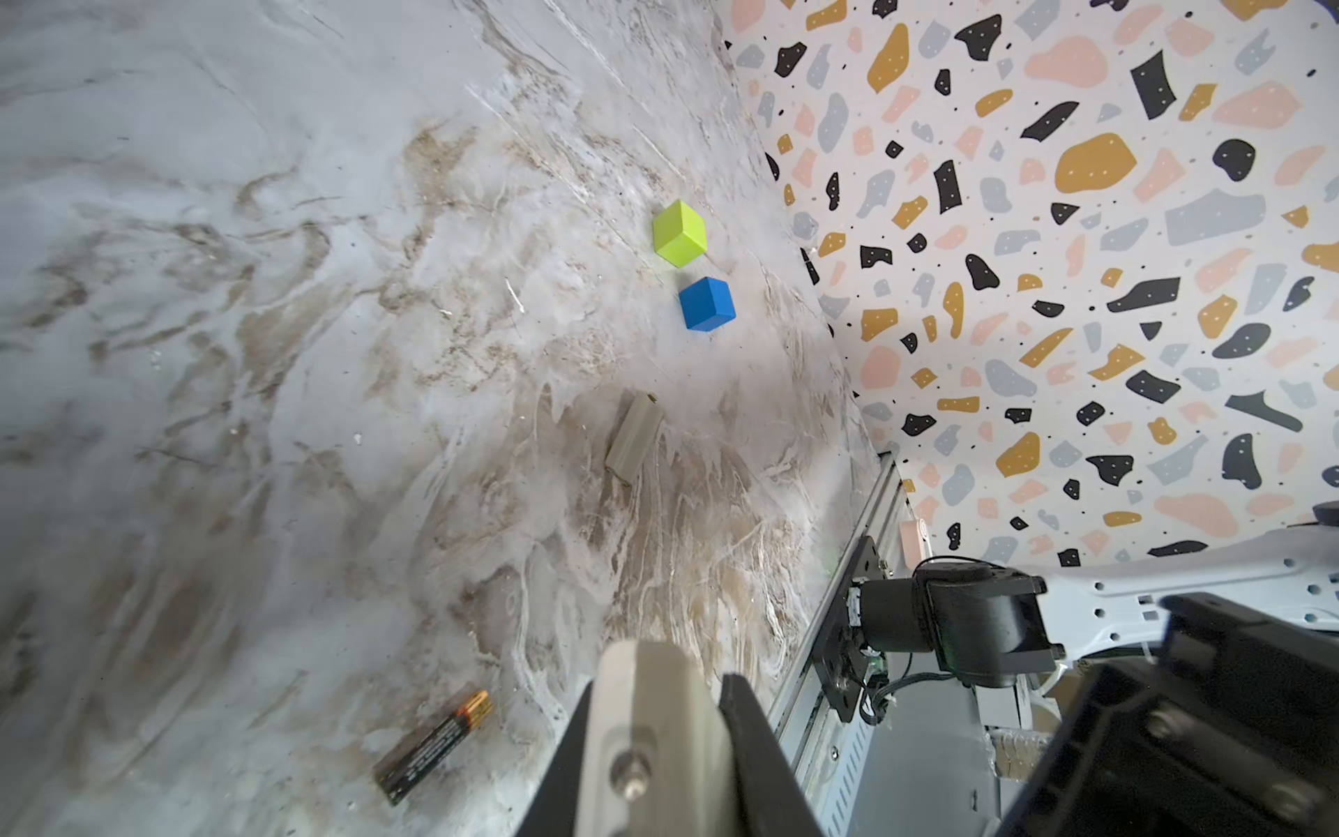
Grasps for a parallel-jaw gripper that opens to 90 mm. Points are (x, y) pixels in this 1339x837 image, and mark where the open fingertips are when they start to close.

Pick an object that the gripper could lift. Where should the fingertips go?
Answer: [[680, 271], [716, 347]]

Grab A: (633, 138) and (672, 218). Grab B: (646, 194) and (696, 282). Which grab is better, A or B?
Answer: B

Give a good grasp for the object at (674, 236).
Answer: [[651, 201], [692, 277]]

